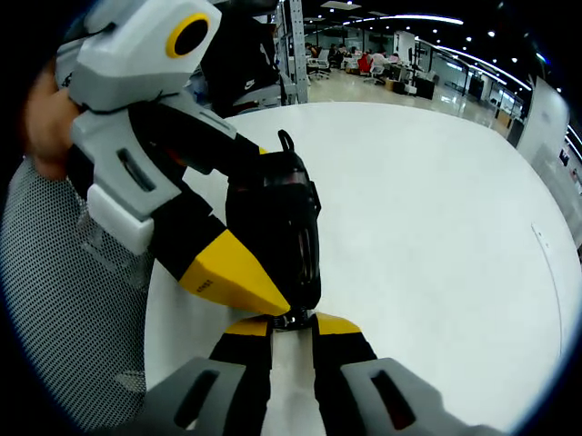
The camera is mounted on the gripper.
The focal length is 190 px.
Measured in 3D, the distance from point 218,315 to the black tape measure at 283,219 is 10.0 centimeters.
Point 351,382 and point 386,307 are 9.3 centimeters apart.
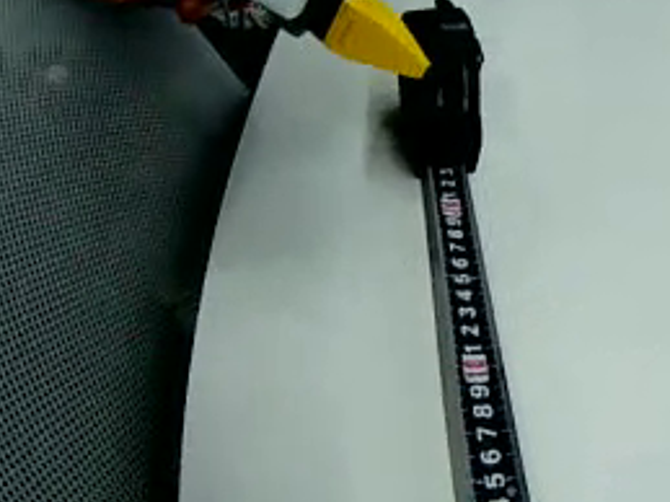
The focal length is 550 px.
Measured in 3D, the distance from the blade at 466,366 to point 655,441 is 8.7 centimeters.
Point 472,169 and point 355,389 are 14.8 centimeters apart.
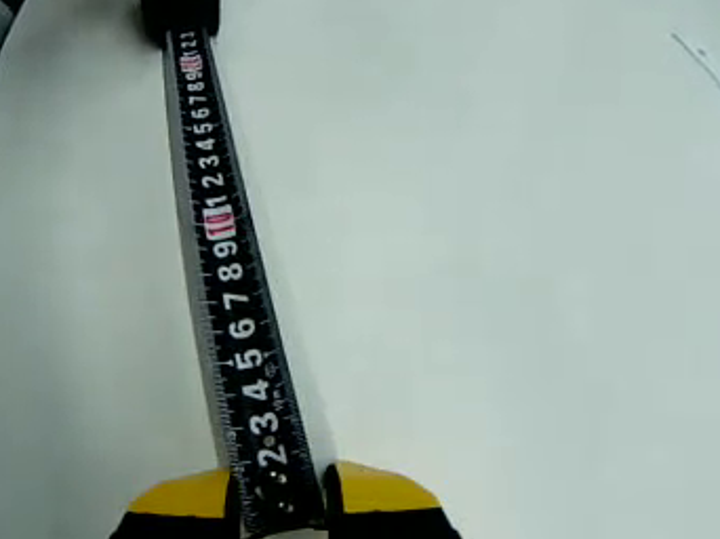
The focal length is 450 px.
Measured in 3D, the distance from point 17,508 to the blade at 228,308 is 10.8 centimeters.
Point 638,102 and point 512,148 are 13.4 centimeters apart.
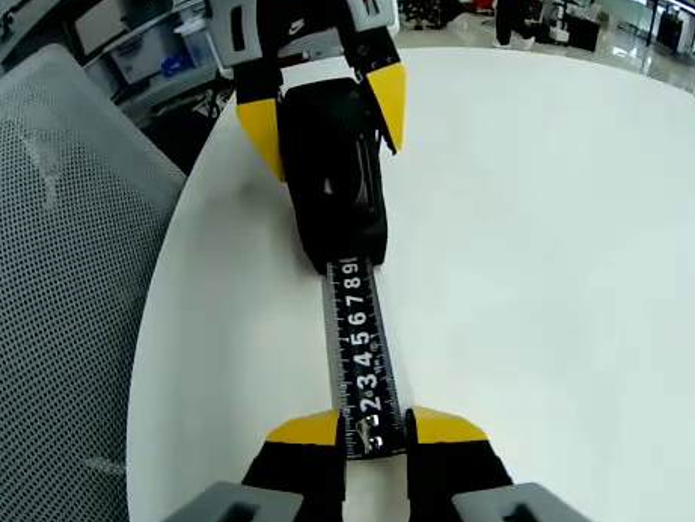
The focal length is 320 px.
Measured in 3D, the distance from the blade at 358,335 to the tape measure at 336,198 is 6.1 centimeters.
Point 419,382 and point 125,276 are 21.5 centimeters apart.
